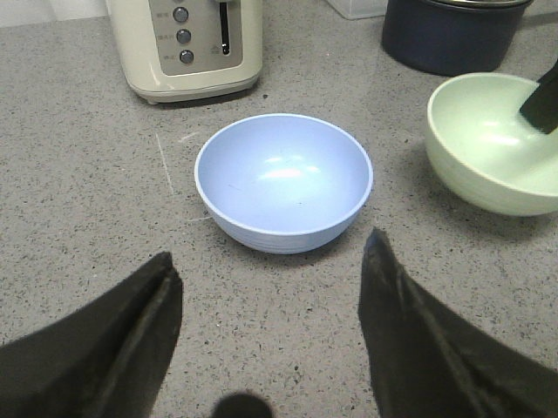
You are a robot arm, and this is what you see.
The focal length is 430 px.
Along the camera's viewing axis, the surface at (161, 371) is 10.1 centimeters out.
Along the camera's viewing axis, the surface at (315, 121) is 36.4 centimeters out.
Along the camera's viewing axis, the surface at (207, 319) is 29.3 centimeters out.
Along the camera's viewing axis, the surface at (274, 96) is 48.5 centimeters out.
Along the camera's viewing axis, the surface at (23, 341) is 6.7 centimeters out.
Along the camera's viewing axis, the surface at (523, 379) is 6.4 centimeters out.
